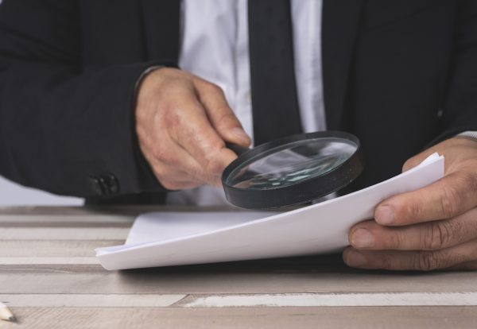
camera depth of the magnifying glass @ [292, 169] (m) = 0.580
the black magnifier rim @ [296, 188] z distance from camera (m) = 0.504
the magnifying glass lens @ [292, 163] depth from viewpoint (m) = 0.593
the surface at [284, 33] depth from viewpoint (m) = 0.779
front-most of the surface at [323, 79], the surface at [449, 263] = surface at [449, 263]
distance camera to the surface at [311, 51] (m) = 0.806
